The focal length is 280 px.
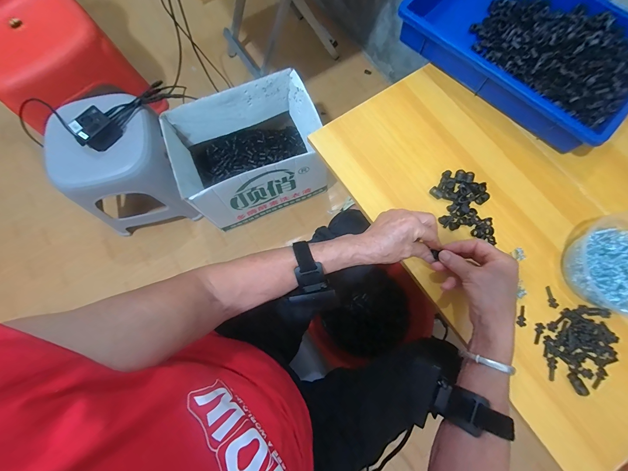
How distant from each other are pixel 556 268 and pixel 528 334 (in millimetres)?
109

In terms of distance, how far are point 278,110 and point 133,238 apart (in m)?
0.650

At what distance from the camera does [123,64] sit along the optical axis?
0.883m

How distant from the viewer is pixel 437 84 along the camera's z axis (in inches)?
18.78

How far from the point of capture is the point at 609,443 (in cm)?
33.9

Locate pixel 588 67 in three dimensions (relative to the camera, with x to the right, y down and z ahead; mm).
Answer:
(426, -260, 428)

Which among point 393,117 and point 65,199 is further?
point 65,199

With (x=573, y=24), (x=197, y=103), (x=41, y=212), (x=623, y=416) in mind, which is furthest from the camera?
(x=41, y=212)

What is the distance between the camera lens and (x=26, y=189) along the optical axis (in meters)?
1.049

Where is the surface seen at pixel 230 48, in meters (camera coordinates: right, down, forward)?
(-0.333, -0.752, 1.109)

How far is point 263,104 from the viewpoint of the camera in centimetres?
82.7

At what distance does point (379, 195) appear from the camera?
424 millimetres

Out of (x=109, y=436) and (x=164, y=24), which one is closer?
(x=109, y=436)

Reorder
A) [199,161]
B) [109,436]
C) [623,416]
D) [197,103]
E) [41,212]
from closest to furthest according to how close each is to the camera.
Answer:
[109,436]
[623,416]
[197,103]
[199,161]
[41,212]

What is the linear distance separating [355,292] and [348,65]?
891mm

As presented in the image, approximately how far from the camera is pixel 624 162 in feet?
1.463

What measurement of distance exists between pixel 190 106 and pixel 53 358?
2.431ft

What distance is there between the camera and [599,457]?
337mm

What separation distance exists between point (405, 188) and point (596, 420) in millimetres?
381

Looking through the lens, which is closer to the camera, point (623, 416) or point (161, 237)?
point (623, 416)

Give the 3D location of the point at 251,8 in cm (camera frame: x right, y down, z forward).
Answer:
(-24.4, -88.3, 107.2)

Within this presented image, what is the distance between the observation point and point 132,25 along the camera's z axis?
1165mm

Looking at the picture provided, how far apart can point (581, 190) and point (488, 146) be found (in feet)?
0.507
